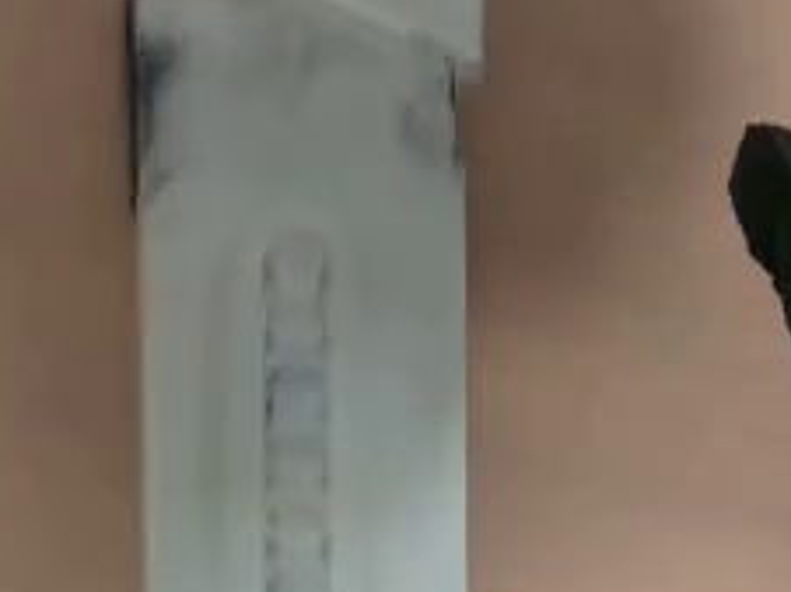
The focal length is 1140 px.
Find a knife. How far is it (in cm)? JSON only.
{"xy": [302, 499], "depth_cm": 15.2}
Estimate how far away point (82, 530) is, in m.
0.16
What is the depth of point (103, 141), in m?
0.17
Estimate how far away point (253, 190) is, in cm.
15.9
